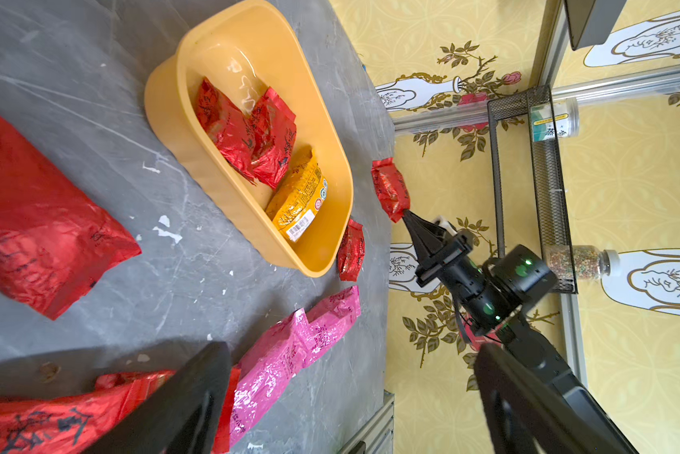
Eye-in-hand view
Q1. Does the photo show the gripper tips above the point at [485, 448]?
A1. Yes

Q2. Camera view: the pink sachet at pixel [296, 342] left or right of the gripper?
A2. Left

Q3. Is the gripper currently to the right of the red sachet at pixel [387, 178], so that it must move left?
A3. No

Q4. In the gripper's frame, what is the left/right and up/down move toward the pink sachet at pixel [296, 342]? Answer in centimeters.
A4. 5.6 cm to the left; 17.2 cm down

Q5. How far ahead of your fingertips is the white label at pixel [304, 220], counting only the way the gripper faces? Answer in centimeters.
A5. Approximately 22.8 cm

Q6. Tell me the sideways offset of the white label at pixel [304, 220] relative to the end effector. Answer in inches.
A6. 2.1 in to the left

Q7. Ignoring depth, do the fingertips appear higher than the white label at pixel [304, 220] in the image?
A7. No

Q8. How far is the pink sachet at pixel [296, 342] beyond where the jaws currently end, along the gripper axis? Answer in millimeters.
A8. Approximately 139 mm

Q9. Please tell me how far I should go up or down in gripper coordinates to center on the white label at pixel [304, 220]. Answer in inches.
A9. 3.1 in down

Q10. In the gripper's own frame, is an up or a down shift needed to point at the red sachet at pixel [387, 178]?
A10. Down

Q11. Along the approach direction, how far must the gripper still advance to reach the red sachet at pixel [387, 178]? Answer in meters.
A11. Approximately 0.339 m

